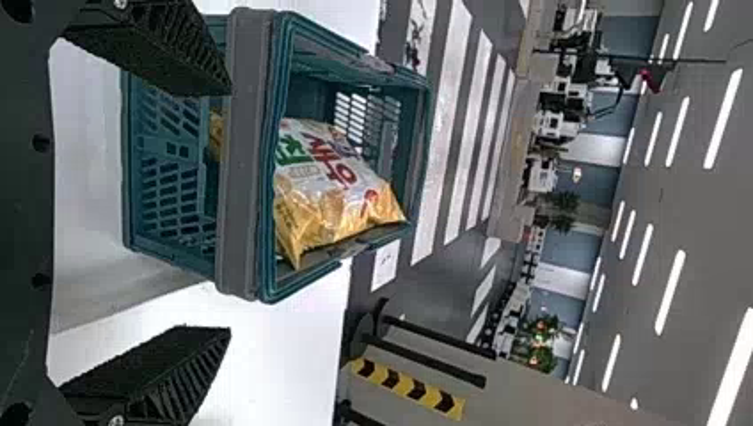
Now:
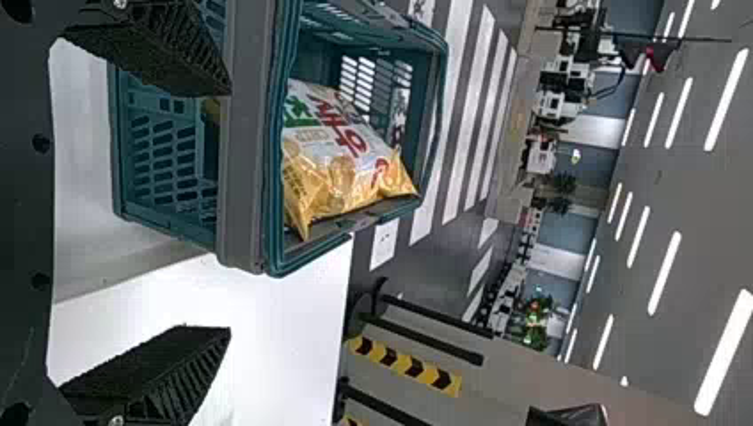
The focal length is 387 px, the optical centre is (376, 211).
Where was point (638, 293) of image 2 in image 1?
[644, 312]
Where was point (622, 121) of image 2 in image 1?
[622, 139]
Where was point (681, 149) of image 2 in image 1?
[681, 167]
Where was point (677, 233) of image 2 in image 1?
[681, 251]
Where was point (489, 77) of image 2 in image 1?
[488, 98]
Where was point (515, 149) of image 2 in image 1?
[516, 169]
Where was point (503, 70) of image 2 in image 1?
[502, 91]
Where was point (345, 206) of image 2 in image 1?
[336, 236]
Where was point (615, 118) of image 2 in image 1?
[615, 136]
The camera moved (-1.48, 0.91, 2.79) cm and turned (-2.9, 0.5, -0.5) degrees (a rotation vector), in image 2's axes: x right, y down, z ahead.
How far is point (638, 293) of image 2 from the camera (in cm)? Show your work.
In image 1: (644, 312)
Lens distortion: small
Without the rotation = (644, 312) rotated by (2.9, -0.5, 0.5) degrees = (635, 293)
Shift in x = 635 - 638 = -3 px, too small to triangulate
Depth ~ 636.7 cm
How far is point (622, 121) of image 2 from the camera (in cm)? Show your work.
In image 1: (622, 139)
Lens distortion: small
Without the rotation = (622, 139) rotated by (2.9, -0.5, 0.5) degrees = (621, 121)
Shift in x = 621 - 622 = -1 px, too small to triangulate
Depth ~ 1251.7 cm
